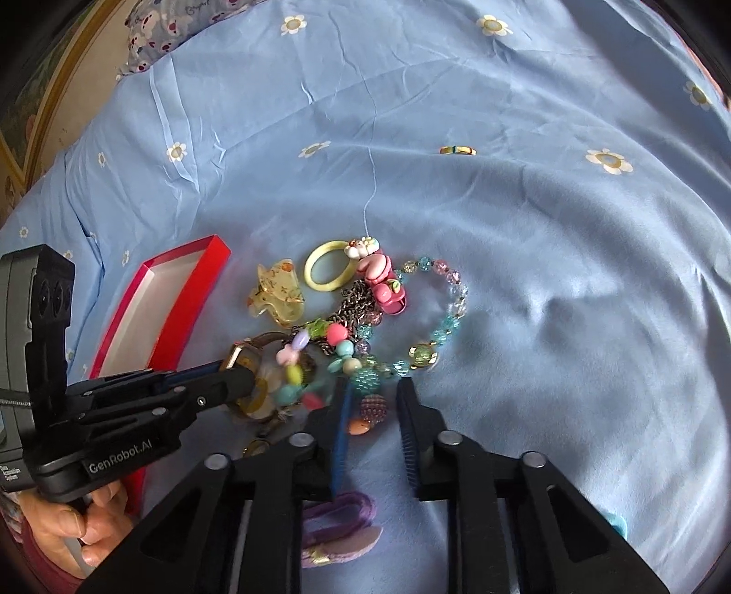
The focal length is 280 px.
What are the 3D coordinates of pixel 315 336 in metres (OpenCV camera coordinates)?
(-0.031, 0.013, 0.152)

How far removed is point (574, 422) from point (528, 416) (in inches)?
0.77

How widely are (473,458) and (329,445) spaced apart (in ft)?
0.138

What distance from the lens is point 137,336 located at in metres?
0.268

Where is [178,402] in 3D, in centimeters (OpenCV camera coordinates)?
(-9.4, 4.4, 10.9)

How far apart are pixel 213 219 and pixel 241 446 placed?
31.3 cm

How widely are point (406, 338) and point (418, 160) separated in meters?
0.154

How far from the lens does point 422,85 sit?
27.8cm

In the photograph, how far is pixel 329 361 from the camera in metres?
0.148

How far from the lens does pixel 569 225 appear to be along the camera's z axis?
12.4 centimetres

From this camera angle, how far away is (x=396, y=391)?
0.384ft

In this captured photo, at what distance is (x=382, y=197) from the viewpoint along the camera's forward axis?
0.649 ft

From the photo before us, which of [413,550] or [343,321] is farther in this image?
[343,321]

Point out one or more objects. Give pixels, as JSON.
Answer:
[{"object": "small gold ring", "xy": [458, 150]}, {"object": "blue bead bracelet", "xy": [450, 315]}, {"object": "purple hair tie", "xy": [338, 517]}, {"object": "pastel bead bracelet", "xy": [366, 382]}]

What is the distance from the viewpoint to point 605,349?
0.300ft

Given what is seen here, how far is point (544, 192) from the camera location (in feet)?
0.443

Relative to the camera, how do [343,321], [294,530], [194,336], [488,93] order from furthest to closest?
[488,93], [194,336], [343,321], [294,530]
